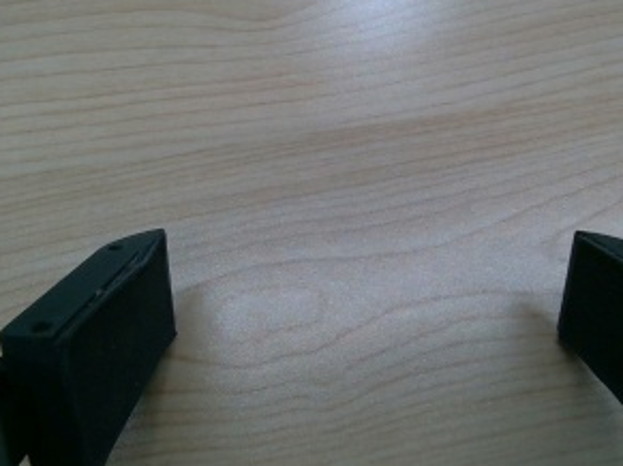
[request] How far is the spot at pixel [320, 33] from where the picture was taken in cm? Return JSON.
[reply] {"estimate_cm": 14.3}
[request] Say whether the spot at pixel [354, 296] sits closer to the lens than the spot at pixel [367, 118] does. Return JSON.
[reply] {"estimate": true}
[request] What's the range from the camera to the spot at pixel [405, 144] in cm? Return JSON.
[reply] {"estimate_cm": 12.3}
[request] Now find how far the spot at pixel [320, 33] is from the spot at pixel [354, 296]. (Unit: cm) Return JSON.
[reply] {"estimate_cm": 8.5}
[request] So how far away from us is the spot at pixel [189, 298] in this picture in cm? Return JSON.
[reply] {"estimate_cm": 10.7}
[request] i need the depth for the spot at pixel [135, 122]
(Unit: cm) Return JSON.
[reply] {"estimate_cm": 12.8}
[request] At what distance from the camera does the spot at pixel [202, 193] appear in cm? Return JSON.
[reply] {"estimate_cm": 11.8}
